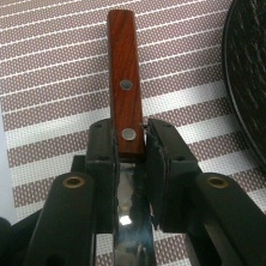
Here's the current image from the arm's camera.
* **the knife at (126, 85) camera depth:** 109 mm
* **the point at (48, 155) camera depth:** 146 mm
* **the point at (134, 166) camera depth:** 93 mm
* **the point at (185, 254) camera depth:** 133 mm
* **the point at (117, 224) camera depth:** 87 mm
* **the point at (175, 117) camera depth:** 159 mm
